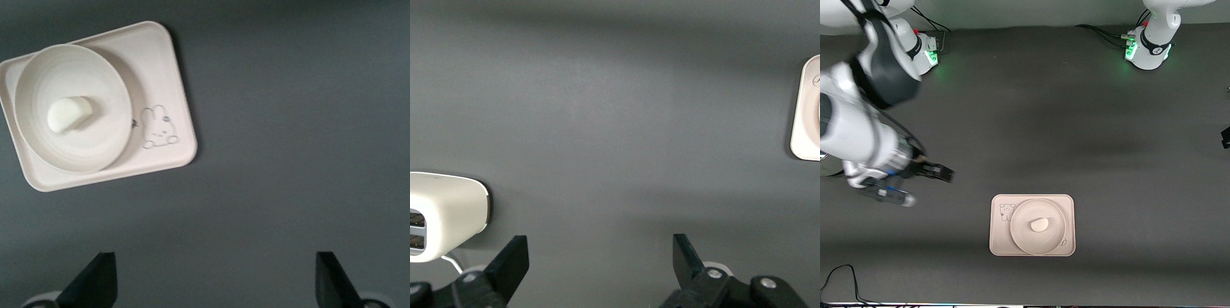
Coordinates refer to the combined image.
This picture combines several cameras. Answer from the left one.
**Question:** The bun @ 69,115: how wide? Round it. Say it as you would aloud.
**Answer:** Four centimetres.

**Question:** What distance is the plate @ 102,147 from the camera at? Round it. Say it as you would aloud.
**Answer:** Fifty-four centimetres.

**Question:** What does the bun @ 69,115 measure lengthwise? Round it. Say it as you would aloud.
**Answer:** Six centimetres.

**Question:** Quick one: depth of the tray @ 164,73? Round it. Say it as you would aloud.
**Answer:** Fifty centimetres.

